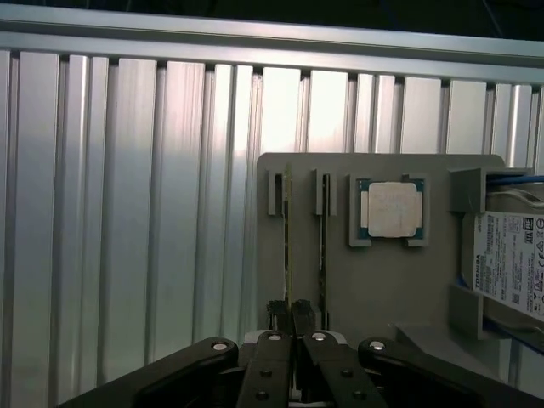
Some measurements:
The surface at (x=50, y=189) is how far from the camera?
Around 0.275 metres
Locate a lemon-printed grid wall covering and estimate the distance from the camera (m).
No lemon-printed grid wall covering in view, so I can't say.
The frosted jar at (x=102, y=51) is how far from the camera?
I don't see any frosted jar in this image.
